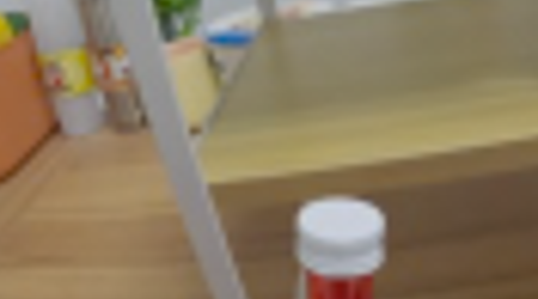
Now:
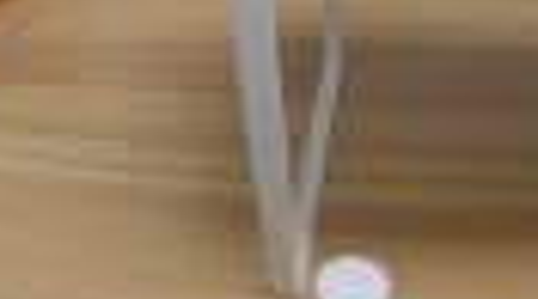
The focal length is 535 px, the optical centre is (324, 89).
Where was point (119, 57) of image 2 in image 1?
[118, 235]
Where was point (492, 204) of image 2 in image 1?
out of view
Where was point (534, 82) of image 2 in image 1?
[504, 200]
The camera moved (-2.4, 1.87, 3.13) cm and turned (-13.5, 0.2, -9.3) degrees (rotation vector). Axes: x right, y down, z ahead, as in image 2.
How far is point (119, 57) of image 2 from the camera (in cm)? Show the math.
In image 1: (118, 235)
Lens distortion: too large to triangulate
Estimated depth: about 40.4 cm
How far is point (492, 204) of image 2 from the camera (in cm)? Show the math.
In image 1: out of view, so can't triangulate
Estimated depth: about 26.8 cm
